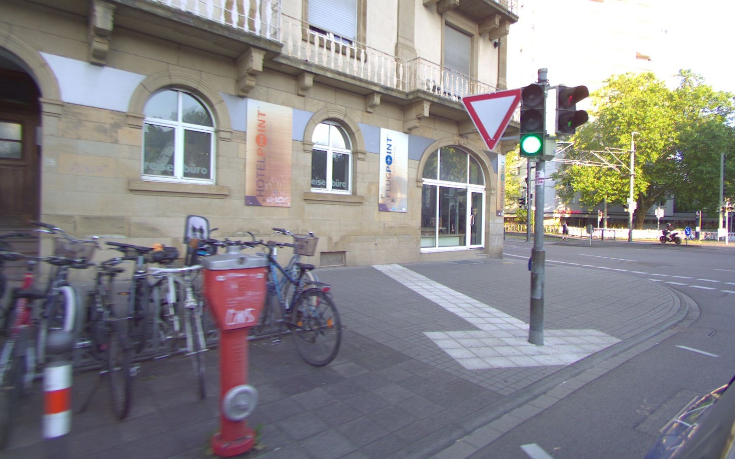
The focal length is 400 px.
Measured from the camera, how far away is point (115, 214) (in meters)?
7.05

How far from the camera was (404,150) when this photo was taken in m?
11.6

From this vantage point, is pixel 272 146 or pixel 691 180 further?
pixel 691 180

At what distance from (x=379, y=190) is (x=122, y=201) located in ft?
20.1

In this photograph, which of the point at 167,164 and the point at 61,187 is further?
the point at 167,164

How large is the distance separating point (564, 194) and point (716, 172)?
20132 millimetres

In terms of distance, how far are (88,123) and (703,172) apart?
2269 inches

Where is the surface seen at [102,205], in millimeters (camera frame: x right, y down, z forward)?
(-4572, -404, 6900)

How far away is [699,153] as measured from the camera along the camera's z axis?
47656 millimetres

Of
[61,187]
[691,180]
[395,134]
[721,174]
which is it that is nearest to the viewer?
[61,187]

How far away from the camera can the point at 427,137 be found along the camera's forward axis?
12.2m

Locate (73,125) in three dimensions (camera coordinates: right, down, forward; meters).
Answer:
(-4.88, -1.66, 6.61)

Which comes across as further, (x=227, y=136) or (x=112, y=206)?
(x=227, y=136)

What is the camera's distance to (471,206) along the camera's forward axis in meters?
14.1

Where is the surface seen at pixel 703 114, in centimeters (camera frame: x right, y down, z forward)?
(4127, -1360, 4994)

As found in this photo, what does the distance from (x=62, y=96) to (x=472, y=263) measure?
10241 millimetres

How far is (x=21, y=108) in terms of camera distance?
8.23 m

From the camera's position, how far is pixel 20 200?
831 centimetres

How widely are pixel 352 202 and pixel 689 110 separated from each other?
65.2m

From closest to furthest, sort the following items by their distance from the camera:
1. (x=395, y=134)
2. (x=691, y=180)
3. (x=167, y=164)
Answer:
(x=167, y=164), (x=395, y=134), (x=691, y=180)

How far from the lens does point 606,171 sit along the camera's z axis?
171 feet

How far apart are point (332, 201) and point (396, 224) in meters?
2.33

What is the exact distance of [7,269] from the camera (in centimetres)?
344
